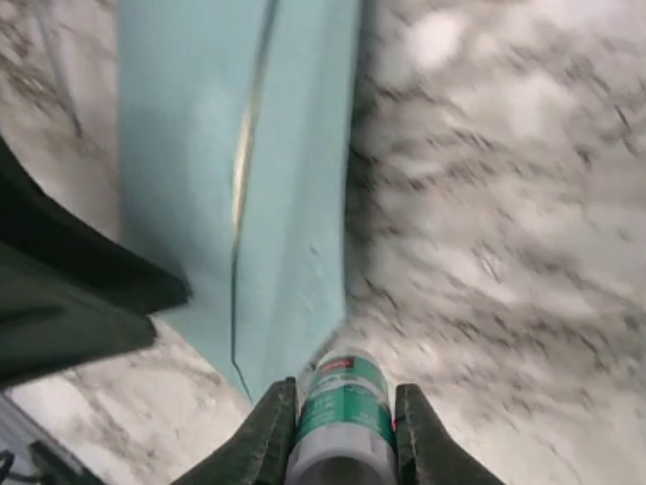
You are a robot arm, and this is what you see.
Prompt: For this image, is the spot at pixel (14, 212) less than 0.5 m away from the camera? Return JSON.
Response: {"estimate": true}

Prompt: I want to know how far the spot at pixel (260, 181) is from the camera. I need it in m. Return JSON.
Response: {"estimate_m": 0.257}

